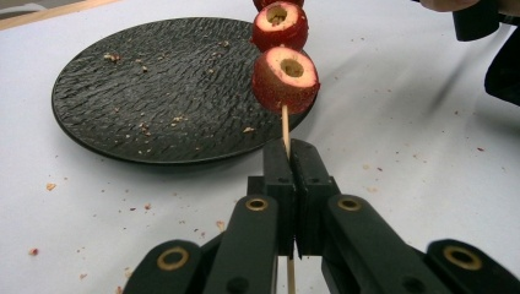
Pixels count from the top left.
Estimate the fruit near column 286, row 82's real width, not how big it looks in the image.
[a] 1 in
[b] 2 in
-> a
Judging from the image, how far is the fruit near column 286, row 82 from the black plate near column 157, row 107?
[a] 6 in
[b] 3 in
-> a
